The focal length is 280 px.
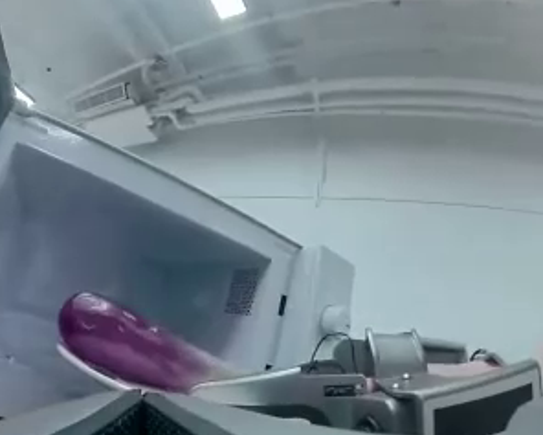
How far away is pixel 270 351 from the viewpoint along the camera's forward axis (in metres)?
0.293

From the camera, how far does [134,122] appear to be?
9.075ft

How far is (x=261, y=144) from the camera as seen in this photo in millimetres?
2837

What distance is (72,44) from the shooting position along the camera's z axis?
2340 mm

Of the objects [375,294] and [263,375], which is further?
[375,294]

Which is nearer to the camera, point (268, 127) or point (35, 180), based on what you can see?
point (35, 180)

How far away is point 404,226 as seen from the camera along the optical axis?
218.1cm

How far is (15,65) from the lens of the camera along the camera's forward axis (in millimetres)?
2344

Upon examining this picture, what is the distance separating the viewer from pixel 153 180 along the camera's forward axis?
0.229 m

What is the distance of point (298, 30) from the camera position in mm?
2488

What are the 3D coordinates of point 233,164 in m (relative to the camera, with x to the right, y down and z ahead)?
(-0.351, -0.530, 2.782)

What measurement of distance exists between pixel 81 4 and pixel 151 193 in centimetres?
319.2

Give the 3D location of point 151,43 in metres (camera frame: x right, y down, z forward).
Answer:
(-1.069, -1.847, 2.470)

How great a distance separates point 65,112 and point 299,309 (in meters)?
3.900

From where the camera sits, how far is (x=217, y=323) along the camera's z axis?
32.9 centimetres

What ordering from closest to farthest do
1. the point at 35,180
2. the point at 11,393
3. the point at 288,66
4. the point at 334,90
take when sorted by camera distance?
the point at 11,393
the point at 35,180
the point at 334,90
the point at 288,66

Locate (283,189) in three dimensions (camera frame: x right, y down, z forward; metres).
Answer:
(0.106, -0.238, 2.531)

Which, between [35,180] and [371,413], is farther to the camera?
[35,180]

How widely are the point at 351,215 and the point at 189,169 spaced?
5.368 ft

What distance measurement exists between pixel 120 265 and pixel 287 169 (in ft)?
7.566

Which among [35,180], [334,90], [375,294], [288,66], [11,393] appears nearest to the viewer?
[11,393]

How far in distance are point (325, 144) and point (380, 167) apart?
533 millimetres

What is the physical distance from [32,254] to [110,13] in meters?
2.837
